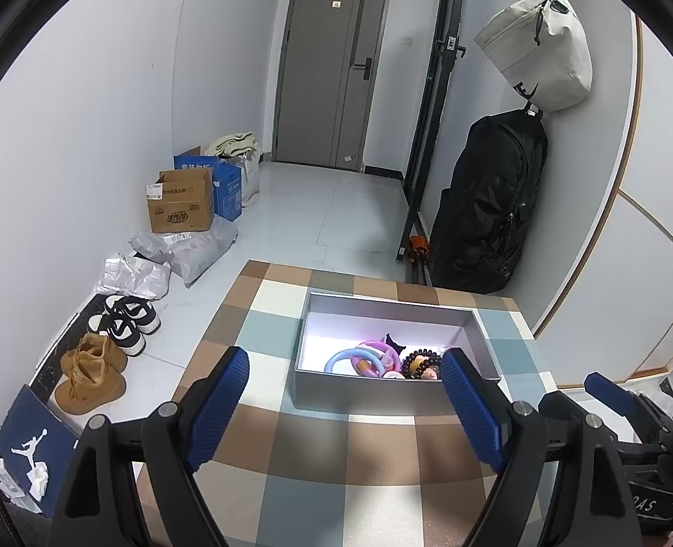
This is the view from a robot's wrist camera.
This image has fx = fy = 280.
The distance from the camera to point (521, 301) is 20.2 inches.
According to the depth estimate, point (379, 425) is 8.9 inches from the camera.
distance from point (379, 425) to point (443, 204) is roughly 24.0 inches
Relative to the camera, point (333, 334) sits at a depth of 12.0 inches.
